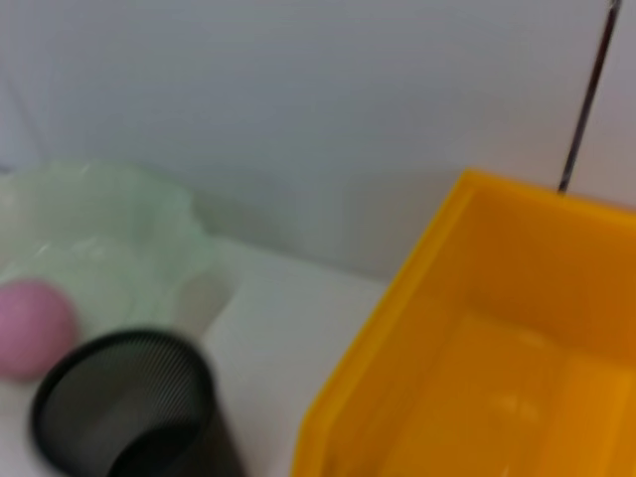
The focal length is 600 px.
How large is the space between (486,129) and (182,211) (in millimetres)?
232

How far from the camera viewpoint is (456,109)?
1.096 feet

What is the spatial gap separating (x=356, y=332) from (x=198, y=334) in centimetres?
10.9

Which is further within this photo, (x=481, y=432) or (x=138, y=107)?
(x=138, y=107)

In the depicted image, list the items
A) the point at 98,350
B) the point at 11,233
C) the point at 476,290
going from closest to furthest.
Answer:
the point at 98,350, the point at 476,290, the point at 11,233

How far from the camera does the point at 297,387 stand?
383 mm

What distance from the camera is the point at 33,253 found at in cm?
46.9

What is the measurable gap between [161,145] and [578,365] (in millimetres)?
326

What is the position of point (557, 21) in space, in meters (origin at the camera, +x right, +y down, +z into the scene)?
(0.110, -0.103, 0.286)

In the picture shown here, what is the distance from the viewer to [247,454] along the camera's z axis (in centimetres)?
35.5

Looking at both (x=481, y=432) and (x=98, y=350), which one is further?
(x=481, y=432)

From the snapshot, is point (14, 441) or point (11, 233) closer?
point (14, 441)

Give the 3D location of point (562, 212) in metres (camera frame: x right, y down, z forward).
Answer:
(0.132, -0.015, 0.336)

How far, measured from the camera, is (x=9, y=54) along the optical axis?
447 mm

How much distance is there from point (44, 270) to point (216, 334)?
0.151 meters

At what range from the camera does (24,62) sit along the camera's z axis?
44.8 cm

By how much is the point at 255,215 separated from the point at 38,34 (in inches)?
7.79

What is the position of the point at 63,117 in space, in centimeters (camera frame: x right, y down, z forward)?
(-20.1, -9.4, 46.7)

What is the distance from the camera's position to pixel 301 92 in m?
0.368

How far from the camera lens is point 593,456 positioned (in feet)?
1.107

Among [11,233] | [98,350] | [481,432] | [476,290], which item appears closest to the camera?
[98,350]

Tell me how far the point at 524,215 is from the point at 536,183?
0.065ft

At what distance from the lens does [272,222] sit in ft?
1.525
